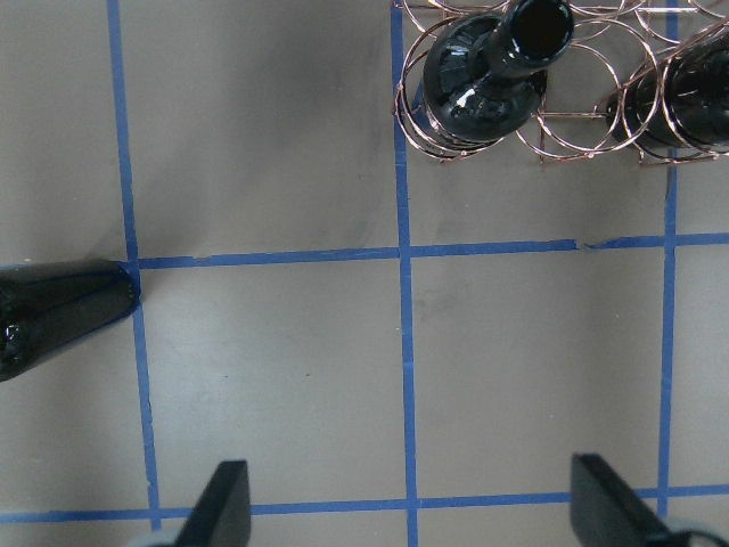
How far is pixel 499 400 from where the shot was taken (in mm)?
486

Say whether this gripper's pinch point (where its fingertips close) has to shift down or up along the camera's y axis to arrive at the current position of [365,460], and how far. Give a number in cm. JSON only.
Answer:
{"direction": "down", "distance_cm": 11.9}

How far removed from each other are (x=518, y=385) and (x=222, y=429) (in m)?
0.277

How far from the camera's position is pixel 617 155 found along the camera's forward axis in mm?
460

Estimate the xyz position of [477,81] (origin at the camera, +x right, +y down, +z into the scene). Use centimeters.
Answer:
(5.6, -9.9, 27.6)

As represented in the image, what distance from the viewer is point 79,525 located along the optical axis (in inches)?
19.76

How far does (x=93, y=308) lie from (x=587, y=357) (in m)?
0.421

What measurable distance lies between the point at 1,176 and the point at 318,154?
28.3 centimetres

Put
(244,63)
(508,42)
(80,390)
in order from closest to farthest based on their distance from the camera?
(508,42) < (244,63) < (80,390)

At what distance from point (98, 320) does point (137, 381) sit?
0.099 m

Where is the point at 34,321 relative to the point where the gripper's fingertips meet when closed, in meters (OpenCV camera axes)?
(-0.224, -0.027, 0.172)

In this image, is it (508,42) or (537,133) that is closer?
(508,42)

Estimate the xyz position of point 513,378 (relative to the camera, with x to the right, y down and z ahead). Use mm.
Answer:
(130, 100, 483)

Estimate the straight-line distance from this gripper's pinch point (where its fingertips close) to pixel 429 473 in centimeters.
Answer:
36.2

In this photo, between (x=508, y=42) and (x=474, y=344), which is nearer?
(x=508, y=42)

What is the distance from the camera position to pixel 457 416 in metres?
0.488

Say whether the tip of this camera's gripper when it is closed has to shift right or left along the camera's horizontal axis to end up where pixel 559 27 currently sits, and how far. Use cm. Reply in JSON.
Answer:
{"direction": "right", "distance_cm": 6.3}

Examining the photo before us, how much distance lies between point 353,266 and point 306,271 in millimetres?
42

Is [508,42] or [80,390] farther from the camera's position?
[80,390]

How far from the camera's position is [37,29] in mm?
450

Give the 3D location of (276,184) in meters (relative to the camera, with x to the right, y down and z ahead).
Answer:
(-0.084, -0.076, 0.465)

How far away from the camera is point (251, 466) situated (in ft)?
1.622

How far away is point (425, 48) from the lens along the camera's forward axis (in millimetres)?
451

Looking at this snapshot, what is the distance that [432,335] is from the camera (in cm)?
47.9

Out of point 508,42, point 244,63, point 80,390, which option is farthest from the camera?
point 80,390

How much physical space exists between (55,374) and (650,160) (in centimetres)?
57.2

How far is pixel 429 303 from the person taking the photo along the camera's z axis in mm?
476
